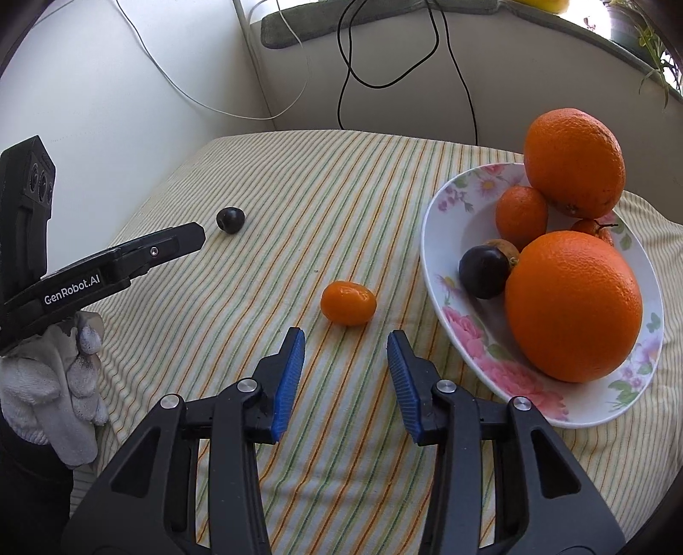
What depth does the camera see the flowered bowl at (440, 222) at?
Around 13.8cm.
Say how far the small orange at (348, 302) is from the flowered bowl at (440, 222).
Around 6.7cm.
Assess if pixel (396, 349) is at a larger distance from the camera than pixel (208, 371). (Y/N)
N.
If I'm looking through this camera, how far away is the small orange at (348, 302)?
Around 13.0cm.
Can you estimate how far pixel (471, 399) is from pixel (430, 195)?
Around 16.1cm.
What's the distance from my viewpoint to pixel (471, 399)?
Around 7.0cm.
pixel (412, 88) vs pixel (511, 194), which is further away
Pixel (412, 88).
